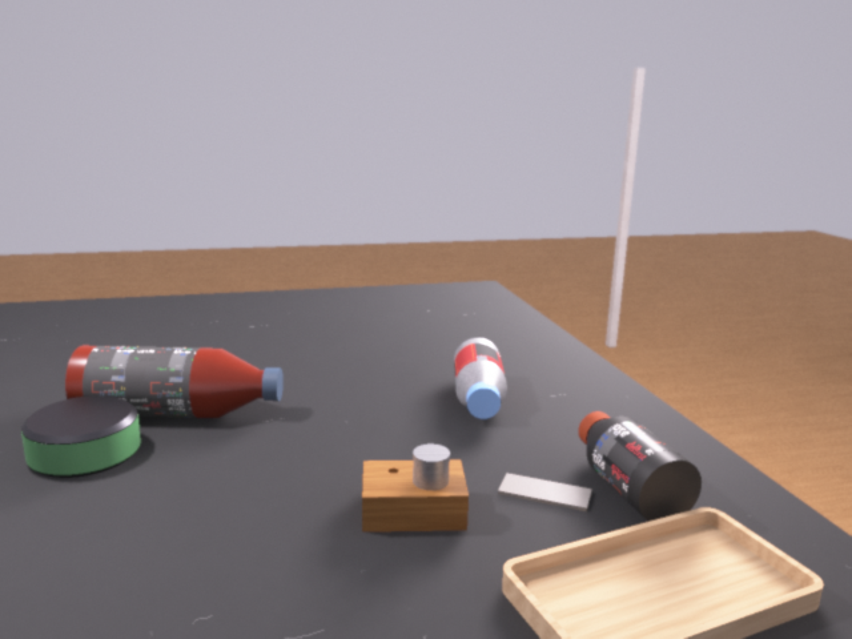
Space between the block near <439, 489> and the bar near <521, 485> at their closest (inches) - 1.1 inches
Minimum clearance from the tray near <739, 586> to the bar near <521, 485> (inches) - 1.8 inches
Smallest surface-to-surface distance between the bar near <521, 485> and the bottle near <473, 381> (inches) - 3.5 inches
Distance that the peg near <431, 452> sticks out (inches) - 0.9 inches
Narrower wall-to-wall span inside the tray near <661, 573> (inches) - 3.4 inches
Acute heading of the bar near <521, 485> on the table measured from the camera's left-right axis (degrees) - 19 degrees
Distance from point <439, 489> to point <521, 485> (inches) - 3.3 inches
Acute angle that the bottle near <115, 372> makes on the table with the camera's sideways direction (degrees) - 0 degrees
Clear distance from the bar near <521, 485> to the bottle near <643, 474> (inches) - 0.5 inches
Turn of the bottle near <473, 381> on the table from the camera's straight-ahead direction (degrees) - 0 degrees
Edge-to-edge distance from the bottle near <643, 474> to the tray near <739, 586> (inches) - 0.3 inches
